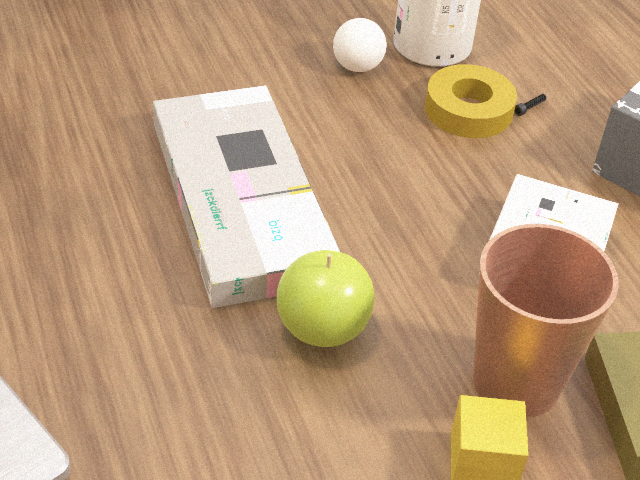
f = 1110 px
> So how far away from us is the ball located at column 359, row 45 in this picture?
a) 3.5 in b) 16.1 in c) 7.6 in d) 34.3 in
d
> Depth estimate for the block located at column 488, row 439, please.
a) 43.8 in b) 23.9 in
b
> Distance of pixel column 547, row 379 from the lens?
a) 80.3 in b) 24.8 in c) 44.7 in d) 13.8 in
b
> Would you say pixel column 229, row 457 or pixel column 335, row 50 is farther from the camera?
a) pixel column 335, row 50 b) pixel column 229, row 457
a
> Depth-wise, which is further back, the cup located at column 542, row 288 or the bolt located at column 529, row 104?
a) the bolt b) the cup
a
